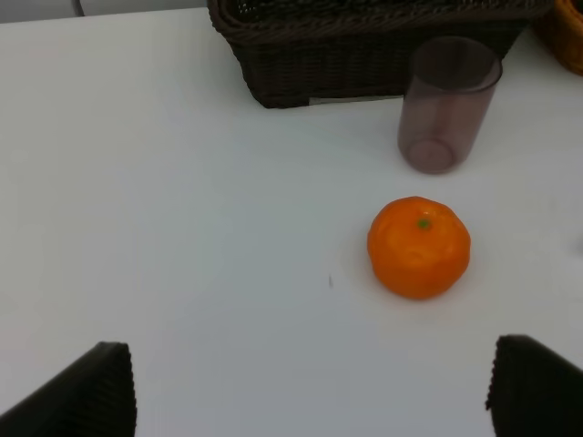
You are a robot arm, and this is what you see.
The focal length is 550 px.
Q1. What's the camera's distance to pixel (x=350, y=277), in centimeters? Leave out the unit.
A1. 43.8

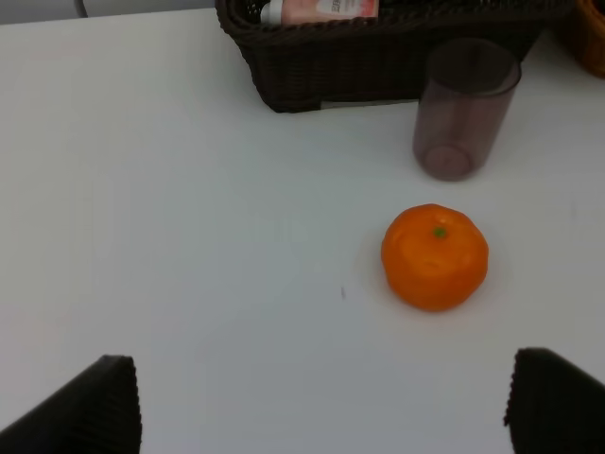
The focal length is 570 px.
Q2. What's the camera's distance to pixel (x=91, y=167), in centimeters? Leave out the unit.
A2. 51.2

